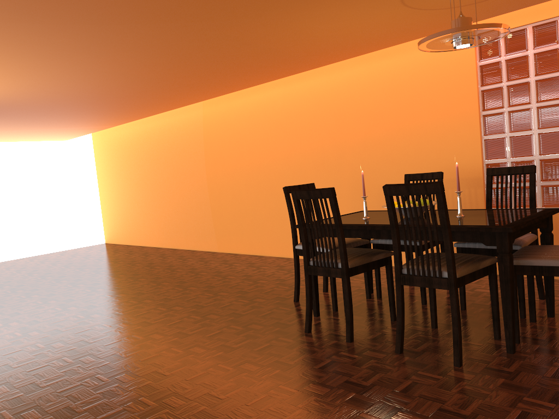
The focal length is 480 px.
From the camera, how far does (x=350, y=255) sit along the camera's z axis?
2628mm

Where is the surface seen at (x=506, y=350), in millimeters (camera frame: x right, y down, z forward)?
(1017, 631, 2164)

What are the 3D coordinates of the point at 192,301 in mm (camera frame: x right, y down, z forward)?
(-650, 691, 3634)

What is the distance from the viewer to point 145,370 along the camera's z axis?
7.81 feet

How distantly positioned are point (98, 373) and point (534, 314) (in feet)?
7.32

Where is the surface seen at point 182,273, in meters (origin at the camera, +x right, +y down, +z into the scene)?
(-0.96, 0.63, 4.79)

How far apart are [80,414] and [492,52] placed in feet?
10.9

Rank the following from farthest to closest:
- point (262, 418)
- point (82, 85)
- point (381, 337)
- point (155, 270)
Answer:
point (155, 270) → point (82, 85) → point (381, 337) → point (262, 418)

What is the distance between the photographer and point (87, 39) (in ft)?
8.58

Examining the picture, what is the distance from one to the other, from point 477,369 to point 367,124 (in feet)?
8.41

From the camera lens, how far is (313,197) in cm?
250

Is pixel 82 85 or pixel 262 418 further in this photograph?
pixel 82 85

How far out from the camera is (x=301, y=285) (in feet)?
12.5

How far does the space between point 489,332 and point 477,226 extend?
24.6 inches

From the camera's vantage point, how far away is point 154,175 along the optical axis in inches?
264

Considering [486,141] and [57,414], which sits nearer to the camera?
[57,414]

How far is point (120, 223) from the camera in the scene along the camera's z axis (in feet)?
24.9

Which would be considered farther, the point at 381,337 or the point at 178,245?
the point at 178,245

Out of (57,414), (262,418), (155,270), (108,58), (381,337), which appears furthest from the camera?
(155,270)

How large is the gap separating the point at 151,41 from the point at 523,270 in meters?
2.29

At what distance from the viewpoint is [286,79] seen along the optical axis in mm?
4769

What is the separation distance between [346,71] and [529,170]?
194 cm

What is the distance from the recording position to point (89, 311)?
364cm
